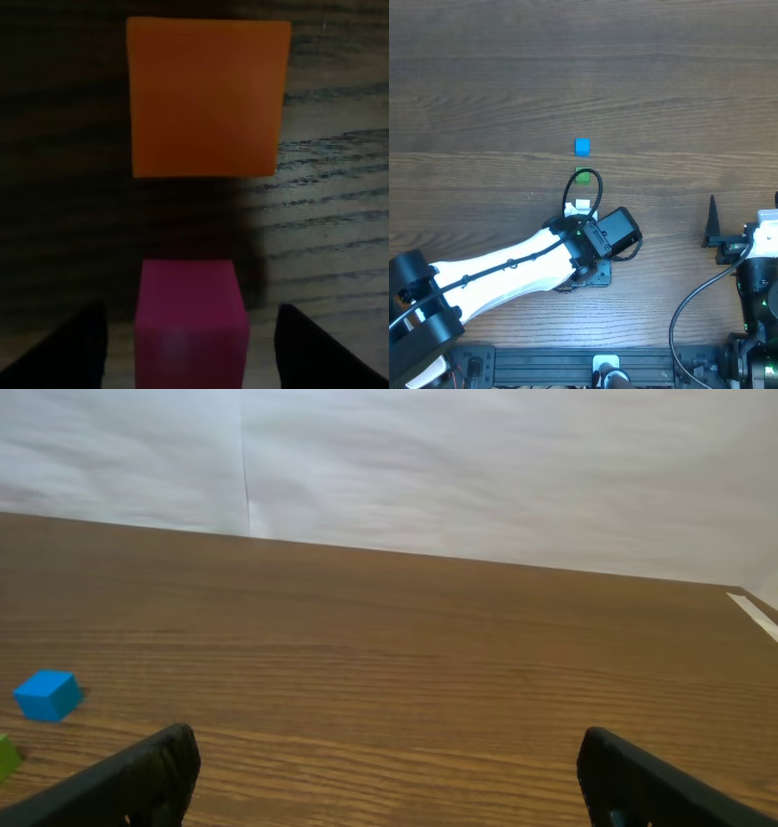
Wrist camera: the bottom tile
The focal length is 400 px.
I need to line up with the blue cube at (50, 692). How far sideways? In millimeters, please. Left 253 mm.
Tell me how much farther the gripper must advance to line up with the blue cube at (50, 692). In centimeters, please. Around 15 cm.
